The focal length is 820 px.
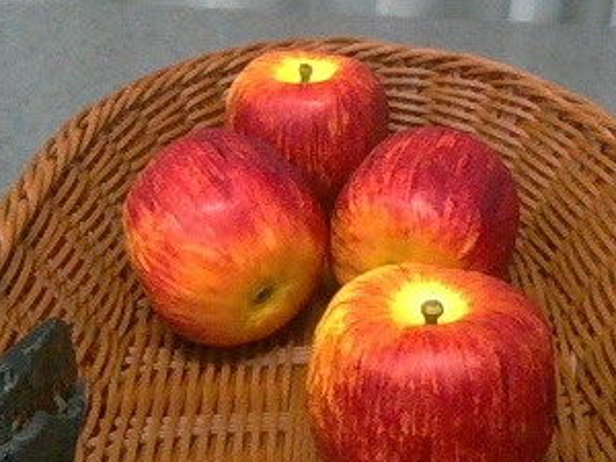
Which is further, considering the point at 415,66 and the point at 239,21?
the point at 239,21

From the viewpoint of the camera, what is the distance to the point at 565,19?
0.626m

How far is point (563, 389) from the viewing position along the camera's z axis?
0.290 meters

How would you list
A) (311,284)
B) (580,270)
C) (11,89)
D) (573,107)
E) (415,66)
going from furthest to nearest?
(11,89) > (415,66) > (573,107) > (580,270) > (311,284)

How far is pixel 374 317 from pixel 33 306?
11.3 centimetres

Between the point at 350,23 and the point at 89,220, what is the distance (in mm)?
353

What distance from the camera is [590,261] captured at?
0.311 m

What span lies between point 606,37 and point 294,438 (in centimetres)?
44.1

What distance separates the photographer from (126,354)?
297 millimetres

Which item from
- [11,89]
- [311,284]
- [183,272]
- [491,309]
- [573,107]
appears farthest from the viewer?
[11,89]

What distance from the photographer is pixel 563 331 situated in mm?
308

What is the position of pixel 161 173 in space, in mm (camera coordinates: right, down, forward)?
(-49, -20, 275)

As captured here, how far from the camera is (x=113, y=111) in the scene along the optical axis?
0.333m

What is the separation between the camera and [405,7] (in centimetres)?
61.7

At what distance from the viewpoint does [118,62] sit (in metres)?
0.527

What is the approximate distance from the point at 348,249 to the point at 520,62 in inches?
12.65

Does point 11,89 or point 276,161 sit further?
point 11,89

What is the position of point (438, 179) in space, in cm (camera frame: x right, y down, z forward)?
(4.3, -1.7, 27.1)

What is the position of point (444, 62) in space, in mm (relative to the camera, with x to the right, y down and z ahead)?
(64, -79, 377)

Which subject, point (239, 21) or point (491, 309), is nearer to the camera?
point (491, 309)

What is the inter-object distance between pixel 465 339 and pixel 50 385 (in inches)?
5.31

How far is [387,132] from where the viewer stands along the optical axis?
336mm

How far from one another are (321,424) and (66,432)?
133 millimetres
